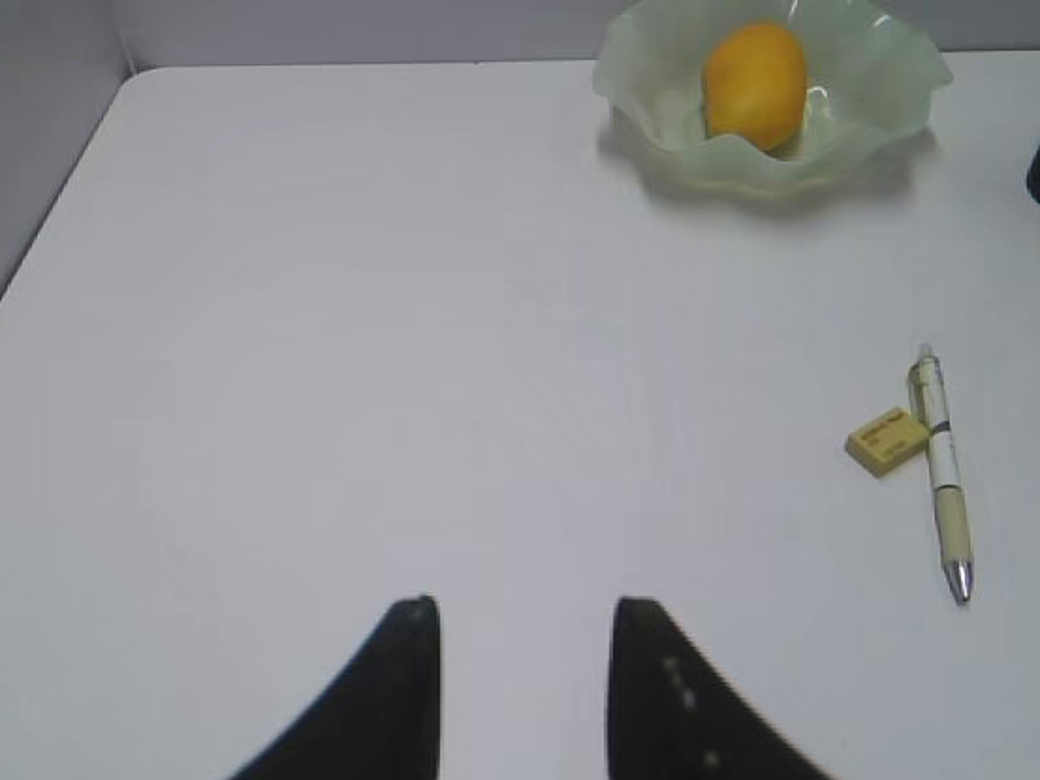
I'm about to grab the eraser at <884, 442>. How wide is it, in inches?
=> About 0.9 in, judging by the image.
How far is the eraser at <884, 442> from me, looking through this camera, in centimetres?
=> Approximately 42.6 cm.
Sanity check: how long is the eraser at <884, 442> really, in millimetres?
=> I'd guess 34 mm.
